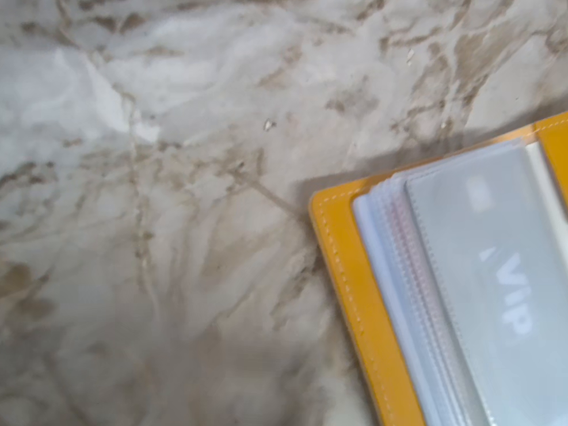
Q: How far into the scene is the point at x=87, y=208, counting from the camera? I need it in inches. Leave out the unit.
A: 4.5
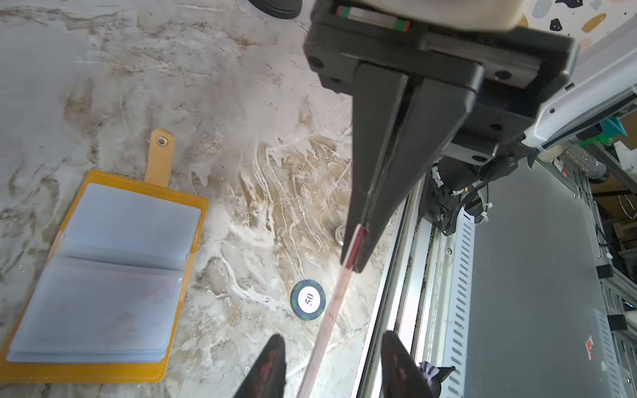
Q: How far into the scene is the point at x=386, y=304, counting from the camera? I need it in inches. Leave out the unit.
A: 13.4
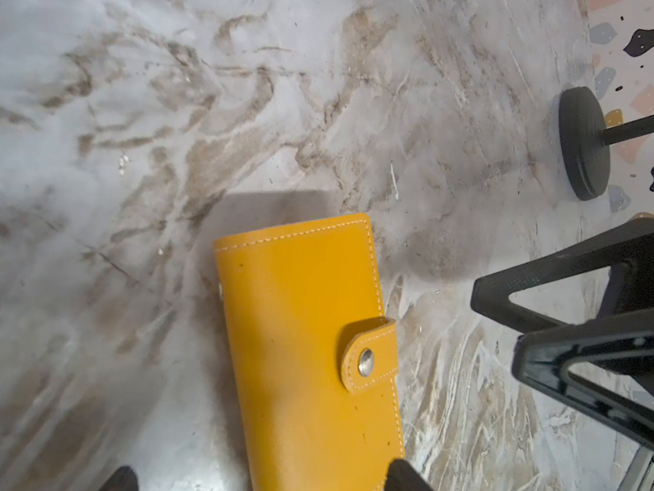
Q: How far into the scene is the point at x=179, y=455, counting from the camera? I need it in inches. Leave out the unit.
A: 4.3
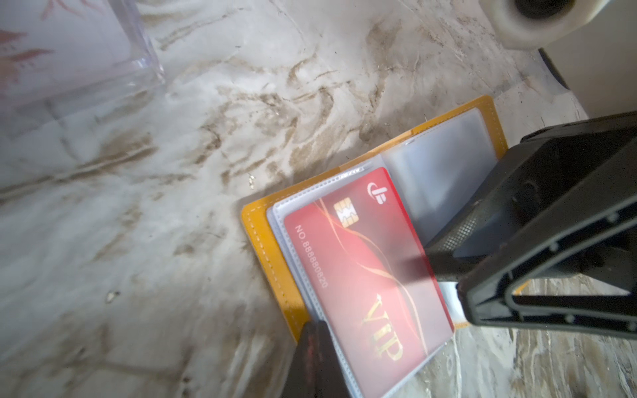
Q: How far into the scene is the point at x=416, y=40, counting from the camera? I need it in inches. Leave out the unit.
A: 7.6
